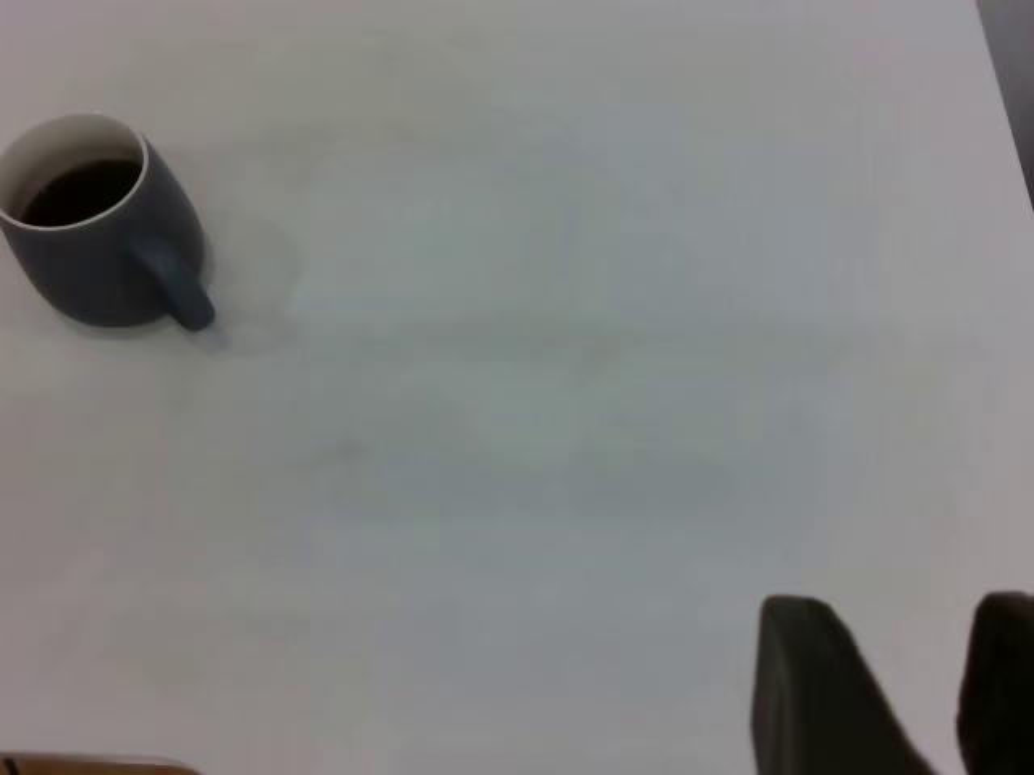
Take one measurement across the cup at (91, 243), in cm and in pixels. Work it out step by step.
Actual span ≈ 9.2 cm
Edges: (31, 280), (182, 189)
Span in the image = sqrt((182 - 31)^2 + (280 - 189)^2) = 176 px
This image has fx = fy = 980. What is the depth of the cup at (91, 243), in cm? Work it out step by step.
Depth = focal length * actual span / span in the image = 980 * 9.2 / 176 = 51.2 cm
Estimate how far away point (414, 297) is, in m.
0.568
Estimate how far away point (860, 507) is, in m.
0.506
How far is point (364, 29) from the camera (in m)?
0.679
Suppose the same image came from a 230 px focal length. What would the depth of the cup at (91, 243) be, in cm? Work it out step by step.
Depth = focal length * actual span / span in the image = 230 * 9.2 / 176 = 12.0 cm
